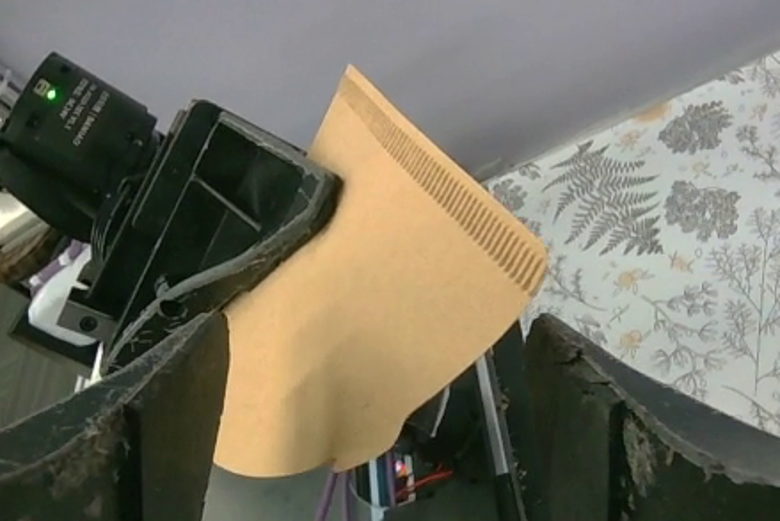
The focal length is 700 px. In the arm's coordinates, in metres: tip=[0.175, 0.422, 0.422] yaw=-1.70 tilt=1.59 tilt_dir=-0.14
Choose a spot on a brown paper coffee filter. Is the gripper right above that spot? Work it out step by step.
Brown paper coffee filter: pixel (420, 271)
Going straight down, the gripper lands at: (374, 329)
Gap right in the picture ≈ 0.017 m
Gap up in the picture ≈ 0.002 m
Picture right, in the arm's axes = (cos(yaw), sin(yaw)) = (cos(-1.70), sin(-1.70)) = (-0.129, -0.992)
Picture up, in the arm's axes = (-sin(yaw), cos(yaw)) = (0.992, -0.129)
Move = gap right * picture right + gap up * picture up = 0.017 * (-0.129, -0.992) + 0.002 * (0.992, -0.129) = (0.000, -0.017) m
New position = tip + move = (0.175, 0.422) + (0.000, -0.017) = (0.175, 0.405) m
Length of the move = sqrt(0.000^2 + (-0.017)^2) = 0.017 m
Lined up (within 0.02 m)? 0.017 < 0.02, so yes
